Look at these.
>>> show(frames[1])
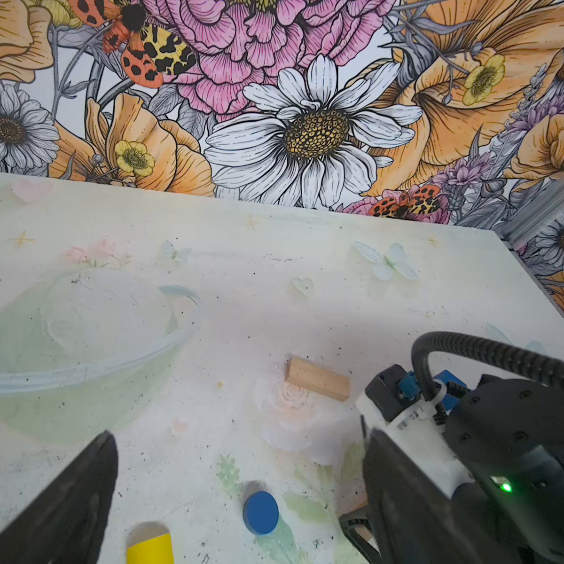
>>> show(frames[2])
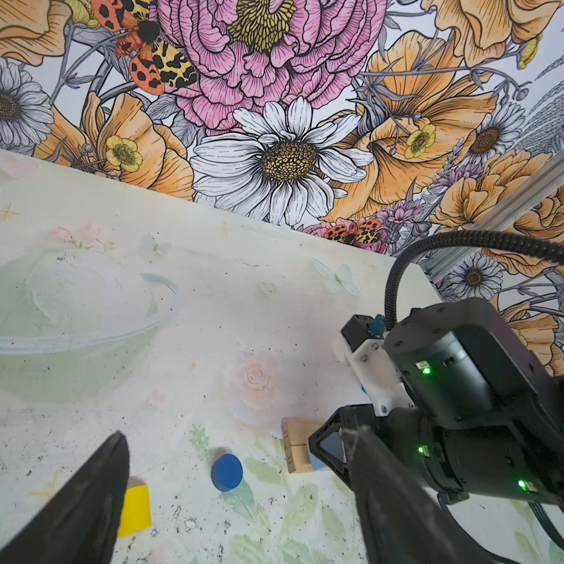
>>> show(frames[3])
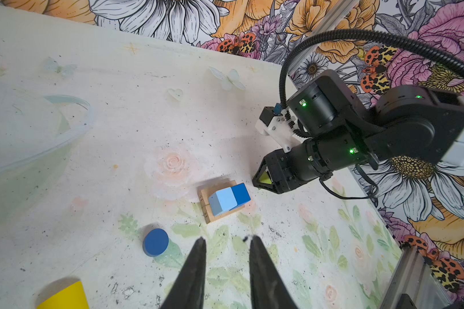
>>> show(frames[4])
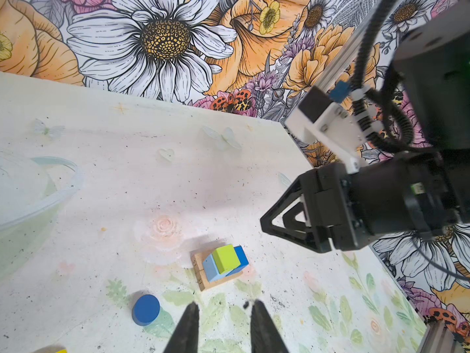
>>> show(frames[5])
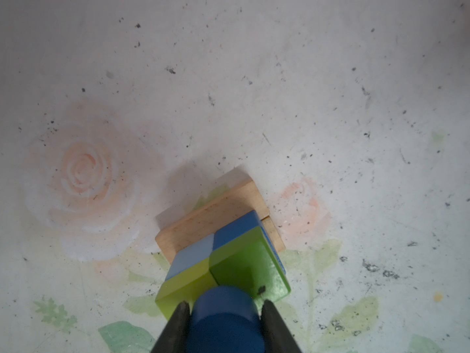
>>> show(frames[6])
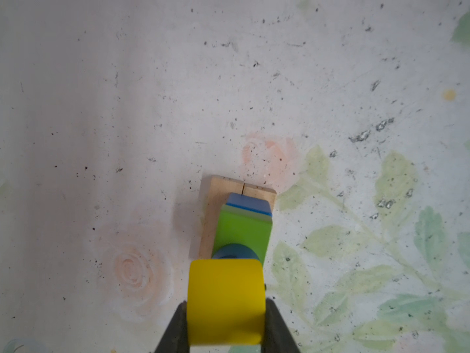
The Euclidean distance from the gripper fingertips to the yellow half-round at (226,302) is 16 mm.
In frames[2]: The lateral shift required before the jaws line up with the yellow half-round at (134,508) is 91 mm to the left.
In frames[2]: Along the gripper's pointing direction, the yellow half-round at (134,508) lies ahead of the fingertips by 99 mm.
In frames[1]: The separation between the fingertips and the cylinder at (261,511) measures 241 mm.
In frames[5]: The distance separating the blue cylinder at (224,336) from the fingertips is 13 mm.
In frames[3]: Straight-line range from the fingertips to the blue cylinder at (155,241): 195 mm.
